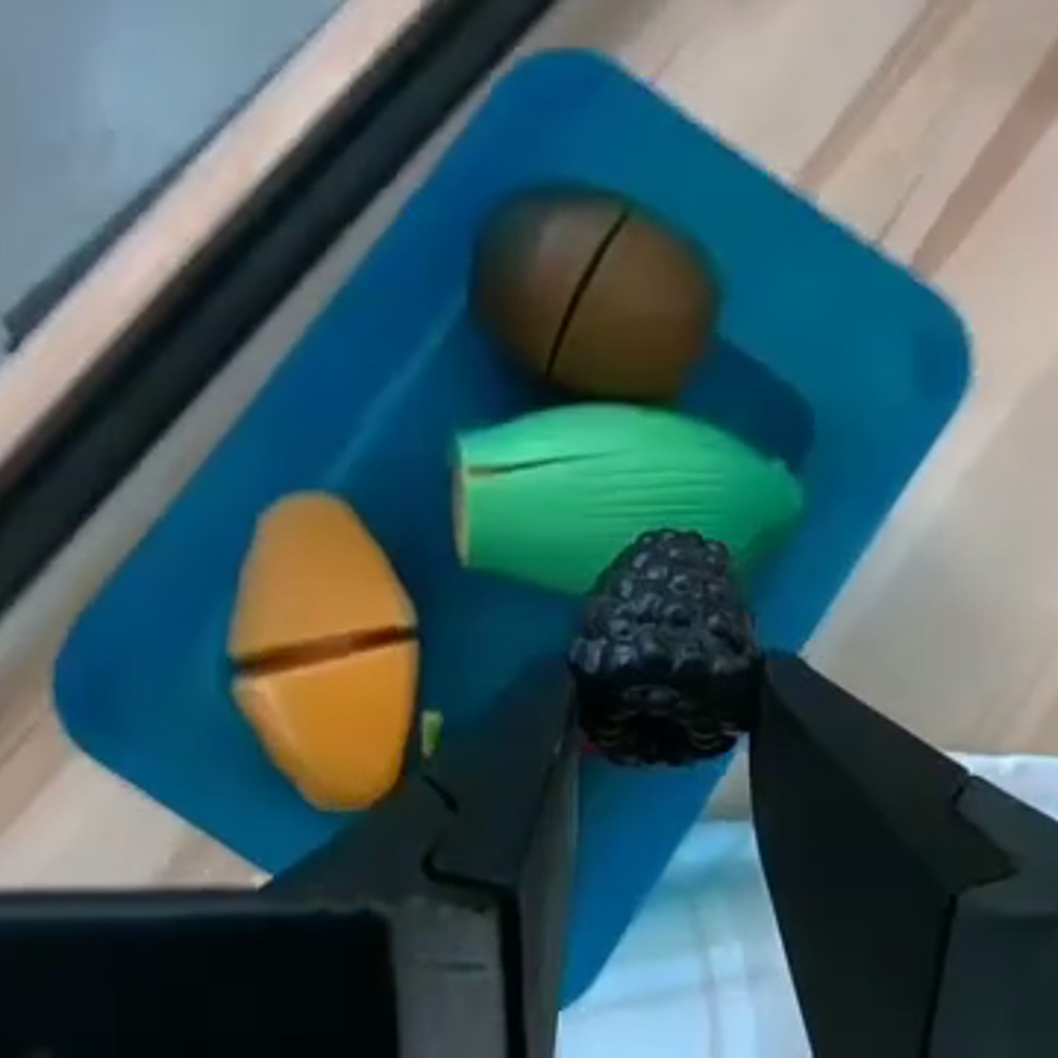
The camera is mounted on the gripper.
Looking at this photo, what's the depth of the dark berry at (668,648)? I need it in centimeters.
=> 10.1 centimeters
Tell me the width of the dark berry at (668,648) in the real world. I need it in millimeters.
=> 20 millimeters
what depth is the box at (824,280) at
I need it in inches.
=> 9.2 inches
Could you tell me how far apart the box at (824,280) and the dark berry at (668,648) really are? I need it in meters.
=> 0.160 meters
